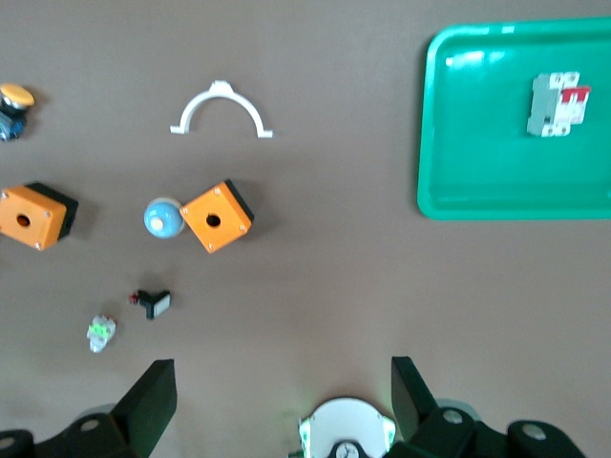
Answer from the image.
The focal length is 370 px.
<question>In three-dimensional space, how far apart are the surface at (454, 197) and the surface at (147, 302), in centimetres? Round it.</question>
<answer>About 53 cm.</answer>
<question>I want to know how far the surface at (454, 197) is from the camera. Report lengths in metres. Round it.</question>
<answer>About 0.57 m.</answer>
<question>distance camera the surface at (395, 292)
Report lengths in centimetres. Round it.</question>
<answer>About 63 cm.</answer>
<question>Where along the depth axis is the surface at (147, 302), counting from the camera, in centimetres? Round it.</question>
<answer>About 62 cm.</answer>
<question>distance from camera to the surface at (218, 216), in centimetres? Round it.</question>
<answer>About 54 cm.</answer>
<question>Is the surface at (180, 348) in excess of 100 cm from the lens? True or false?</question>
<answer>False.</answer>
